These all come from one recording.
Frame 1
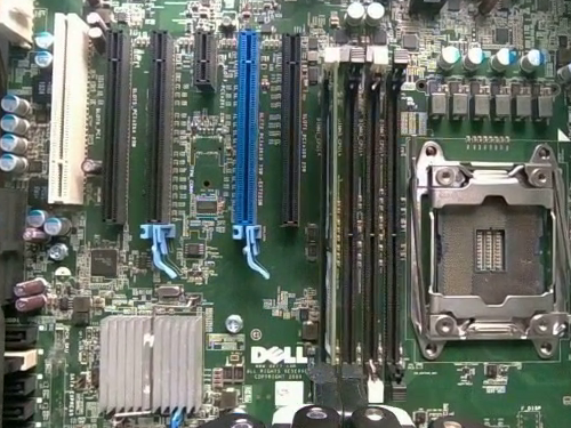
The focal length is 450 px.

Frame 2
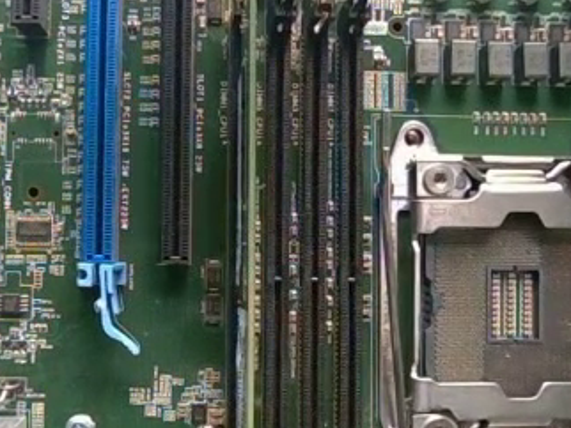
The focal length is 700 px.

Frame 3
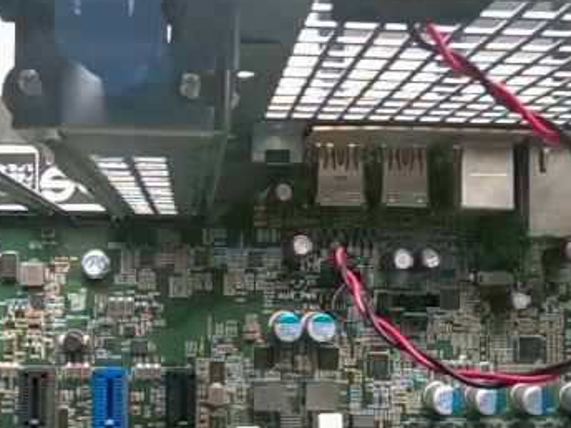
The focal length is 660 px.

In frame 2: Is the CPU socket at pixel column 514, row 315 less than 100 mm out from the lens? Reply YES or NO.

NO.

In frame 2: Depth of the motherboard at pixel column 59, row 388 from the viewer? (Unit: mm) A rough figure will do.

189 mm.

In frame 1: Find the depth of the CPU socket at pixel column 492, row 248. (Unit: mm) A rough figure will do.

212 mm.

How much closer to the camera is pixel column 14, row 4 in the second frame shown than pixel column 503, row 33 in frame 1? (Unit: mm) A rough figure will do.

28 mm.

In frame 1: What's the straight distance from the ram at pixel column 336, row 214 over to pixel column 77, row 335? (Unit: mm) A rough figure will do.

135 mm.

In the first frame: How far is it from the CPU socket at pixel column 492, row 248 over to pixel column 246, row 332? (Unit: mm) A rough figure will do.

125 mm.

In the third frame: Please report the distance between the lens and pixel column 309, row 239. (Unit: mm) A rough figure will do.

187 mm.

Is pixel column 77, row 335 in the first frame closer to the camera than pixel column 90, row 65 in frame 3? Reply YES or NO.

NO.

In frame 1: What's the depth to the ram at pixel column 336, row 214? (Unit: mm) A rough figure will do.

211 mm.

